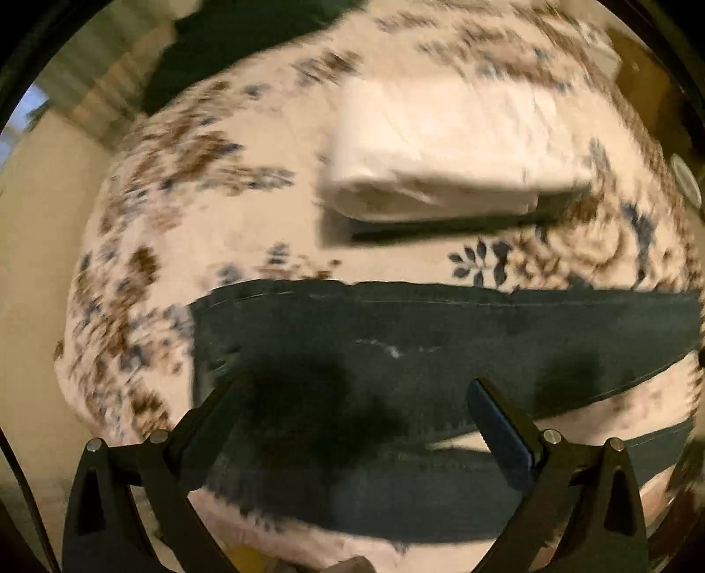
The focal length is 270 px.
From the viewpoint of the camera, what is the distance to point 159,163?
497 mm

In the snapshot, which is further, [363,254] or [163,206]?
[163,206]

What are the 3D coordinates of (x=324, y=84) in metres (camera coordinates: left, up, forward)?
(0.064, 0.450, 0.432)

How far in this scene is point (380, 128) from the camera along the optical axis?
0.752ft

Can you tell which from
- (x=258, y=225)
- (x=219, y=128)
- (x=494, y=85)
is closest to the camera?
(x=494, y=85)

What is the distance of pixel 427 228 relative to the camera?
1.026ft

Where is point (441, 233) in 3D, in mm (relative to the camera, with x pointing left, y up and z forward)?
(-104, 79, 308)

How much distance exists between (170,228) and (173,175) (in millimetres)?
160

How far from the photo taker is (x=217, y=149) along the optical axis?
0.446m

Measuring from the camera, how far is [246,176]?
0.404 metres

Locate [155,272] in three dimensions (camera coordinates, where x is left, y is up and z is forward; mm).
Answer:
(378, 51, 407)

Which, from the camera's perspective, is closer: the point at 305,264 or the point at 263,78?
the point at 305,264

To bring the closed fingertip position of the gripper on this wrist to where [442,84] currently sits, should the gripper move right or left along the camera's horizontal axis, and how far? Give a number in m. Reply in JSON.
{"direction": "right", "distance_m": 0.108}

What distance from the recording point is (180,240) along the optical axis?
0.407 m

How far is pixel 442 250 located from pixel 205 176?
457 mm

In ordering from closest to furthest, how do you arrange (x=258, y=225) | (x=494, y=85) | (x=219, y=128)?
(x=494, y=85) < (x=258, y=225) < (x=219, y=128)

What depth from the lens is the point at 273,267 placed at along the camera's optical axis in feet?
1.143

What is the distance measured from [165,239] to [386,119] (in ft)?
1.464

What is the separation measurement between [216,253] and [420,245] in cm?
30.3

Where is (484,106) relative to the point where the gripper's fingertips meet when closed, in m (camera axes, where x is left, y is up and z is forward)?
(-0.148, 0.255, 0.095)

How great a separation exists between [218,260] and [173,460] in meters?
0.369

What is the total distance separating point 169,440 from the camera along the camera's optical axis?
0.065 meters

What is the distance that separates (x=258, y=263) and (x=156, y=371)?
10.84 inches

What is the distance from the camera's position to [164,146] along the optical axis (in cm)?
51.7

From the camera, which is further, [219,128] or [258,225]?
[219,128]

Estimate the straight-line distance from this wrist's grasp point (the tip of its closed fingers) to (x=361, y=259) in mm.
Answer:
212
